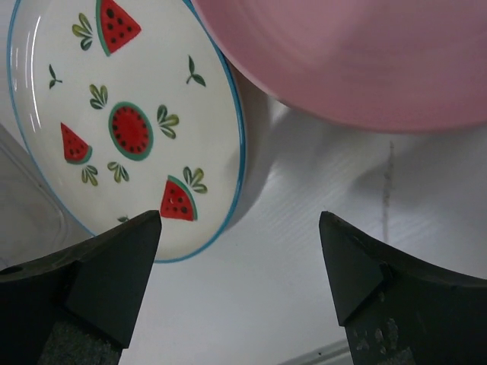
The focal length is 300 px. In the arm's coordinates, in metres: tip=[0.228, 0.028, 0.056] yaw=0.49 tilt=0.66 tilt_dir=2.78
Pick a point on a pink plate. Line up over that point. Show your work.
Pink plate: pixel (376, 65)
Going straight down, the gripper lands at: (272, 188)
Gap right in the image ≈ 0.050 m
Gap up in the image ≈ 0.072 m
Image right, in the arm's axes = (cos(yaw), sin(yaw)) = (cos(0.49), sin(0.49)) = (0.882, 0.471)
Image up, in the arm's axes = (-sin(yaw), cos(yaw)) = (-0.471, 0.882)
Move = gap right × image right + gap up × image up = 0.050 × (0.882, 0.471) + 0.072 × (-0.471, 0.882) = (0.010, 0.087) m
Goal = tip + move = (0.228, 0.028) + (0.010, 0.087) = (0.238, 0.115) m
Length of the move = √(0.010² + 0.087²) = 0.088 m
Already lined up (within 0.02 m)? 0.088 ≥ 0.02, so no
